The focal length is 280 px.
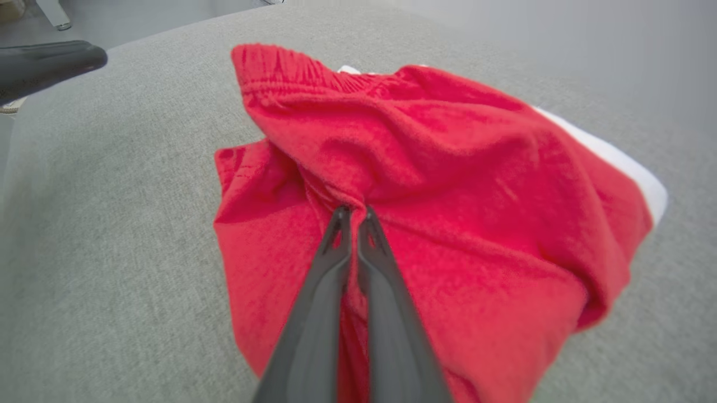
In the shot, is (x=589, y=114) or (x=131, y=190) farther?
(x=589, y=114)

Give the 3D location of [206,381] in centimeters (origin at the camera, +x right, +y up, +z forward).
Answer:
(-5.2, -6.3, 9.3)

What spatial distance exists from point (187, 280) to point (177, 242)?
0.068 feet

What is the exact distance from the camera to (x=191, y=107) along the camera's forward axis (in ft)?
0.609

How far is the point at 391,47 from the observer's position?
0.270m

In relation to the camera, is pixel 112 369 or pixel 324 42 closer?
pixel 112 369

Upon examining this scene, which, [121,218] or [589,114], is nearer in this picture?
[121,218]

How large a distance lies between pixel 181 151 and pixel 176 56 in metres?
0.136

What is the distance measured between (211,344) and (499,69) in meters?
0.301

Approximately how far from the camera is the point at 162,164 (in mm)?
152

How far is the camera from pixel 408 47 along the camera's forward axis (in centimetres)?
27.4

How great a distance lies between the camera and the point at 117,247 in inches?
4.88

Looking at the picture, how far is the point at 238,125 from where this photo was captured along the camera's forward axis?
0.175 m

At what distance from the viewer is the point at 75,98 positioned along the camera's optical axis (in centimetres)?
19.7

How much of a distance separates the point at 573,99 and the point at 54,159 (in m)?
0.374

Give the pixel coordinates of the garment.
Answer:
(448, 224)

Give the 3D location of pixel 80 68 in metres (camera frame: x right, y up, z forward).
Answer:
(-0.166, 0.079, 0.158)

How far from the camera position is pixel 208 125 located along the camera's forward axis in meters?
0.173
